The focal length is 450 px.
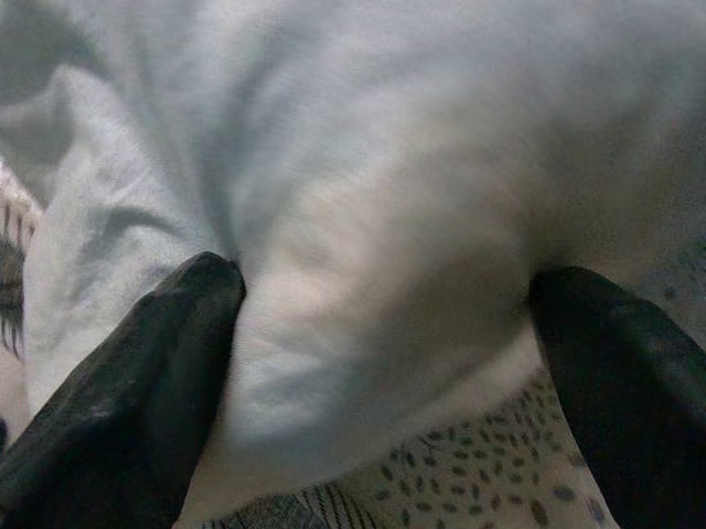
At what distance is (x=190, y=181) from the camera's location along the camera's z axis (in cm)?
9.2

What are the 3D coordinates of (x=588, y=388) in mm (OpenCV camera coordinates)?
(41, 22, 79)

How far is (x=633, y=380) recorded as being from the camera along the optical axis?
6.6cm

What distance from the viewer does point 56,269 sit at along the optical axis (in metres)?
0.11

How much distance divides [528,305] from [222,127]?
7.1 centimetres

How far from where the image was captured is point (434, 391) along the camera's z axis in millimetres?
84

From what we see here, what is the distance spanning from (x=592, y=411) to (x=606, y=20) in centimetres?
6.2

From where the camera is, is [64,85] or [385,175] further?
[64,85]

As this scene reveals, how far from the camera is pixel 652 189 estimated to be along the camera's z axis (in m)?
0.09

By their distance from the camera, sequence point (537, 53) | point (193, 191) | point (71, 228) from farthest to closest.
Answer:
1. point (71, 228)
2. point (193, 191)
3. point (537, 53)

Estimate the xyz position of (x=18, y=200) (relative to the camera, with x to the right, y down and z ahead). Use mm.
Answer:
(-116, -21, 153)

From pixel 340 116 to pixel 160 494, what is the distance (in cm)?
6.0

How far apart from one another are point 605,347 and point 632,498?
22 millimetres

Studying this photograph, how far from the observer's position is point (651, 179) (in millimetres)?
82

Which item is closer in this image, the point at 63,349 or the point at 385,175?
the point at 385,175

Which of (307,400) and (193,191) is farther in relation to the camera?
(193,191)

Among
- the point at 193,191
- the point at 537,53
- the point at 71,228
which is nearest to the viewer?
the point at 537,53

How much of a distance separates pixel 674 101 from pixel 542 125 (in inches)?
1.01

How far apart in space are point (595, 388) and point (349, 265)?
4.8 centimetres

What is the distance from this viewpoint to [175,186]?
0.315ft

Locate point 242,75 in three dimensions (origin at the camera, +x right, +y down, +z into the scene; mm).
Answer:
(-19, -31, 74)

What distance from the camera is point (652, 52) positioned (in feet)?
0.22

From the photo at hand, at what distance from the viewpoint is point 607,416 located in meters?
0.07
